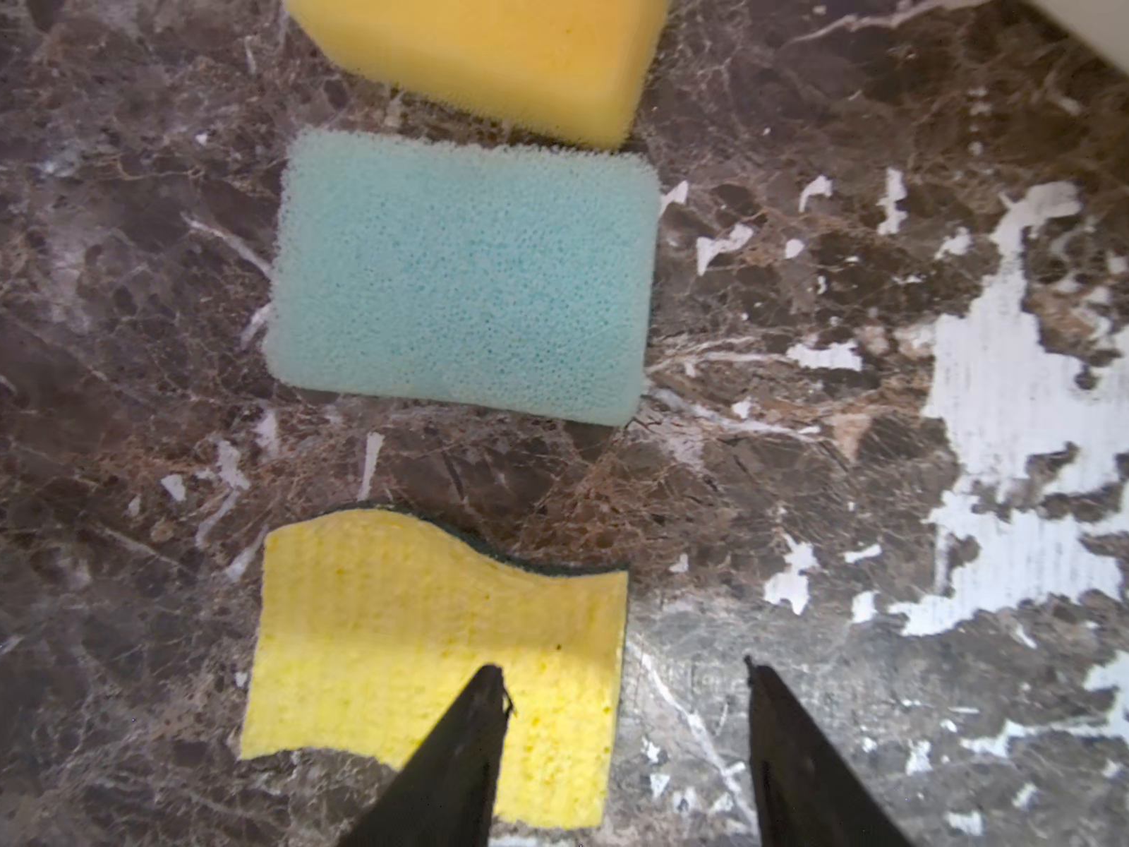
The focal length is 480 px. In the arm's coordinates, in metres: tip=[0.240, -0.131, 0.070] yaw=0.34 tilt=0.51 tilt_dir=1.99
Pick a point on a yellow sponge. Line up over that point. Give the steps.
Yellow sponge: pixel (432, 630)
Going straight down, the gripper lands at: (631, 613)
Gap right in the image ~ -0.058 m
Gap up in the image ~ -0.005 m
Image right, in the arm's axes = (cos(yaw), sin(yaw)) = (cos(0.34), sin(0.34)) = (0.943, 0.333)
Image up, in the arm's axes = (-sin(yaw), cos(yaw)) = (-0.333, 0.943)
Move = gap right * image right + gap up * image up = -0.058 * (0.943, 0.333) + (-0.005) * (-0.333, 0.943) = (-0.053, -0.024) m
New position = tip + move = (0.240, -0.131) + (-0.053, -0.024) = (0.187, -0.155) m
Distance to move = sqrt((-0.053)**2 + (-0.024)**2) = 0.058 m
Already lined up (within 0.02 m)? 0.058 >= 0.02, so no
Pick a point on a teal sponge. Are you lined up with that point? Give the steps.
Teal sponge: pixel (461, 279)
Going straight down, the gripper lands at: (631, 613)
Gap right in the image ~ -0.048 m
Gap up in the image ~ 0.090 m
Image right, in the arm's axes = (cos(yaw), sin(yaw)) = (cos(0.34), sin(0.34)) = (0.943, 0.333)
Image up, in the arm's axes = (-sin(yaw), cos(yaw)) = (-0.333, 0.943)
Move = gap right * image right + gap up * image up = -0.048 * (0.943, 0.333) + 0.090 * (-0.333, 0.943) = (-0.075, 0.069) m
New position = tip + move = (0.240, -0.131) + (-0.075, 0.069) = (0.165, -0.062) m
Distance to move = sqrt((-0.075)**2 + 0.069**2) = 0.102 m
Lined up (within 0.02 m)? 0.102 >= 0.02, so no
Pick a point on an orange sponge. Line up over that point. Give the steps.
Orange sponge: pixel (490, 58)
Going straight down, the gripper lands at: (631, 613)
Gap right in the image ~ -0.039 m
Gap up in the image ~ 0.148 m
Image right, in the arm's axes = (cos(yaw), sin(yaw)) = (cos(0.34), sin(0.34)) = (0.943, 0.333)
Image up, in the arm's axes = (-sin(yaw), cos(yaw)) = (-0.333, 0.943)
Move = gap right * image right + gap up * image up = -0.039 * (0.943, 0.333) + 0.148 * (-0.333, 0.943) = (-0.086, 0.127) m
New position = tip + move = (0.240, -0.131) + (-0.086, 0.127) = (0.154, -0.004) m
Distance to move = sqrt((-0.086)**2 + 0.127**2) = 0.153 m
Already lined up (within 0.02 m)? 0.153 >= 0.02, so no
